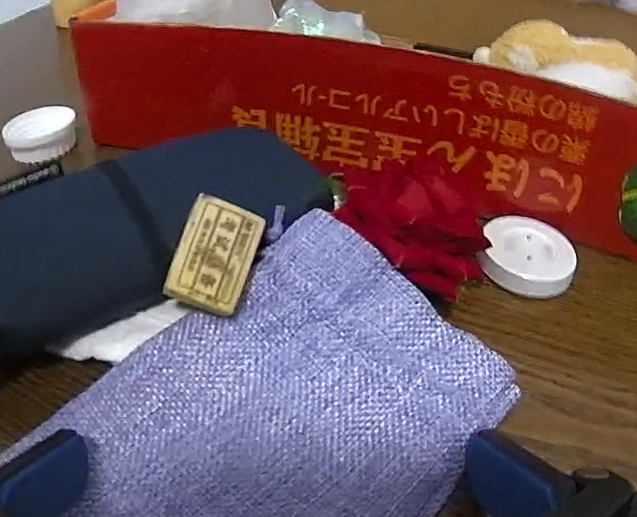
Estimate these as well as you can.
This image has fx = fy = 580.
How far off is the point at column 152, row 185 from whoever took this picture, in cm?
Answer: 19.1 cm from the camera.
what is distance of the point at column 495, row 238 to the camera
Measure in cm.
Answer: Roughly 22.3 cm.
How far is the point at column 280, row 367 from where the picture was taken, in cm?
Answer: Somewhere near 16.4 cm.
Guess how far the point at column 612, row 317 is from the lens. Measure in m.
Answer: It's 0.205 m away.
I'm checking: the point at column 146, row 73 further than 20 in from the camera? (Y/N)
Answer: N.
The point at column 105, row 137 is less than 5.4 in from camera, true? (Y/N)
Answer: N.
